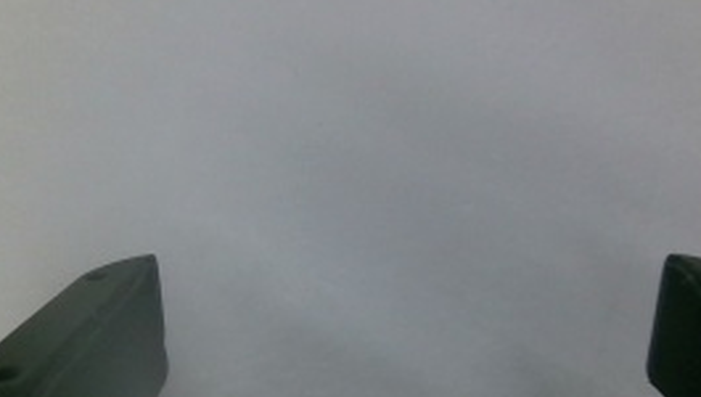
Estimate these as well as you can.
Is the point at (234, 62) more in the foreground than the point at (604, 268)?
no
Which would the camera see as farther away: the point at (686, 72) or the point at (437, 279)?
point at (686, 72)
Estimate the camera's range to the point at (228, 276). (Unit: millimetres)
132
Compute the depth of the point at (392, 337) in camera coordinates. (Unit: millimetres)
126
How far does the point at (228, 276) sit from the point at (445, 231) (millimetres)?
53
What depth would a depth sensor at the camera report for the point at (445, 231) (millimetres)?
140
